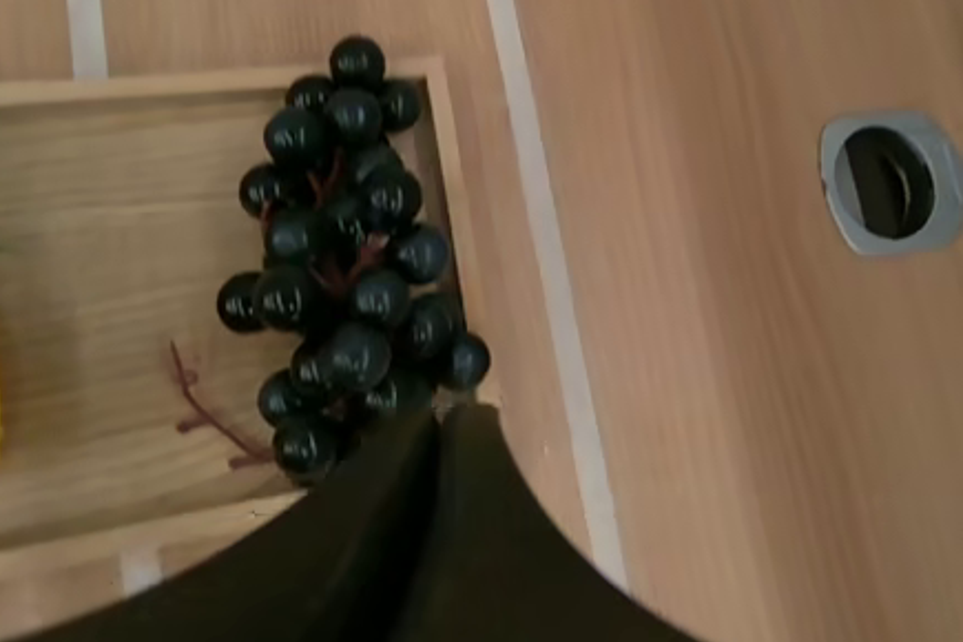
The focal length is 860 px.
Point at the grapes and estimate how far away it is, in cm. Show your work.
Pixel: (344, 264)
Opposite edges: (220, 290), (440, 230)
Apparent size = √((440 - 220)² + (290 - 230)²) = 228 px
True size ≈ 7.3 cm
Distance = focal length × true size / apparent size = 860 × 7.3 / 228 = 27.5 cm
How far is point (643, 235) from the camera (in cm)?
36.6
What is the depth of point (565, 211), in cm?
36.0
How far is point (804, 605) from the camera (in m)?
0.35
